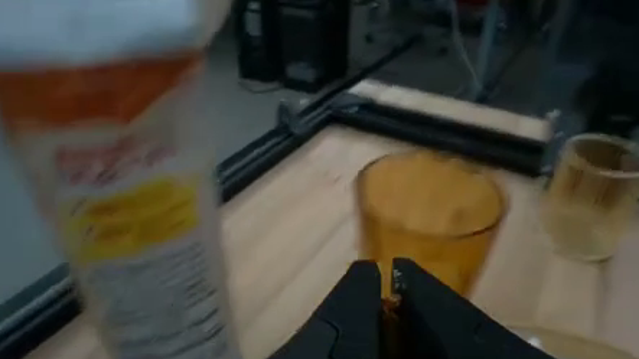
Determine whether the cup at pixel (x=595, y=193) is narrower than 200 millimeters. (yes/no) -> yes
Length of the cup at pixel (x=595, y=193)? No need to be exact. -> about 127 millimeters
